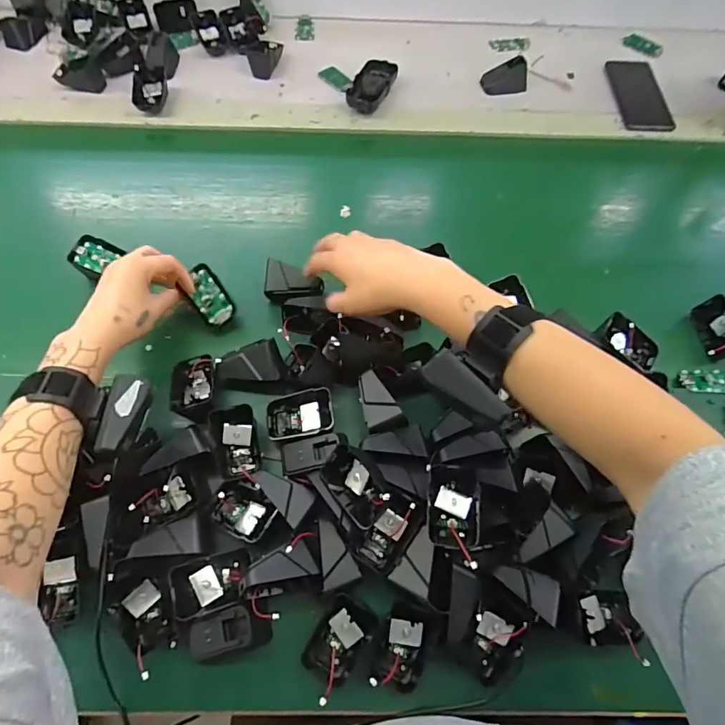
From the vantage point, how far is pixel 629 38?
79.8 cm

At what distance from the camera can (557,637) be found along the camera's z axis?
417 mm

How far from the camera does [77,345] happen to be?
38.2cm

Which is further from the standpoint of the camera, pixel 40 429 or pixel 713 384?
pixel 713 384

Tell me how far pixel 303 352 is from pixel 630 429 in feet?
1.063

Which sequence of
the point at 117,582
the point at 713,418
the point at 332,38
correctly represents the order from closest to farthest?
the point at 117,582 → the point at 713,418 → the point at 332,38

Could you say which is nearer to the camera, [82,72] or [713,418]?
[713,418]

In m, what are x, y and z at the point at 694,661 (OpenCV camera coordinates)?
(0.169, 0.153, 0.234)

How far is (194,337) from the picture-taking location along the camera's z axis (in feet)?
1.710

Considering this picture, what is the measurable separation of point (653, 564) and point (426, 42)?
841mm

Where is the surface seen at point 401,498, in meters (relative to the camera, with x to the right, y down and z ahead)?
(0.035, 0.124, 0.412)

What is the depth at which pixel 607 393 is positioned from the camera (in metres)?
0.305

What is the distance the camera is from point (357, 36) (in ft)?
2.544

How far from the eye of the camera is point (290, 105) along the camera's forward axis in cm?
69.4

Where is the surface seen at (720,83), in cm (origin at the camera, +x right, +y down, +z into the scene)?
(57.5, -44.9, 74.0)

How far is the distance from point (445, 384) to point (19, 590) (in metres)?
0.311

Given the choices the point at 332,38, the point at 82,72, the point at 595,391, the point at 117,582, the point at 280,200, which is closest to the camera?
the point at 595,391

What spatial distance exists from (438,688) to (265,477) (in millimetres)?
224

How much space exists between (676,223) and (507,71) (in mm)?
348

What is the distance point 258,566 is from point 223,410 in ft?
0.485

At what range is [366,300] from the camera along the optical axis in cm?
40.0

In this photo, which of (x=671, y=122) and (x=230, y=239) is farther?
(x=671, y=122)

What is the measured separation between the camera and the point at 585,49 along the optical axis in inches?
30.95
